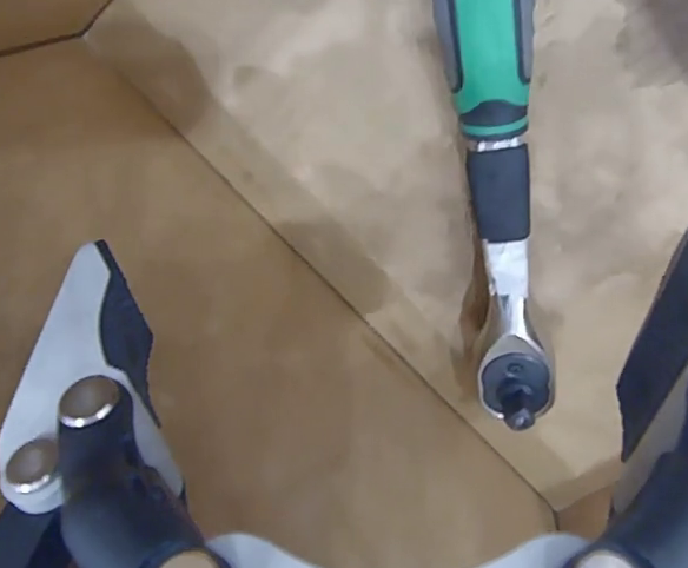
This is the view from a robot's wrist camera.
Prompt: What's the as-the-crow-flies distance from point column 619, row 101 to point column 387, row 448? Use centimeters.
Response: 14.3

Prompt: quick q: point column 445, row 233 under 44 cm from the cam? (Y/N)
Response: Y

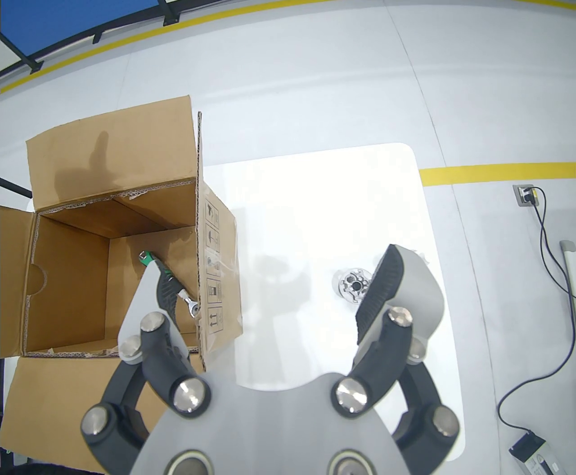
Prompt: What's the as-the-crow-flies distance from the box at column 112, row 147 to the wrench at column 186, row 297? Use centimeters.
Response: 27.9

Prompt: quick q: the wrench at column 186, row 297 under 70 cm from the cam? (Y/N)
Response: Y

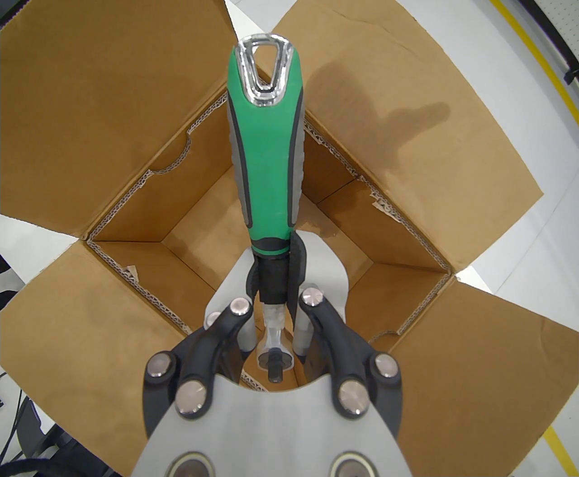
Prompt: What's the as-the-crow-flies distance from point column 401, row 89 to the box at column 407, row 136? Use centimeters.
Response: 4.3

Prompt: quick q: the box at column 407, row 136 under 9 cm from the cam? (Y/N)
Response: N

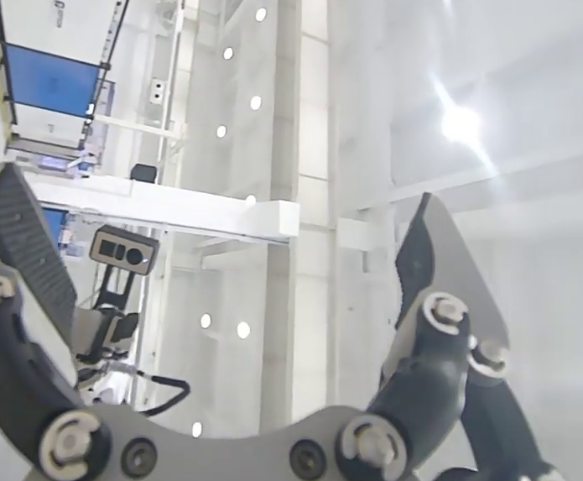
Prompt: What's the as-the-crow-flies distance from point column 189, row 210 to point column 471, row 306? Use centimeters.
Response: 647.8

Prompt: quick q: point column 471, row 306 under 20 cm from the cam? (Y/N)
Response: Y

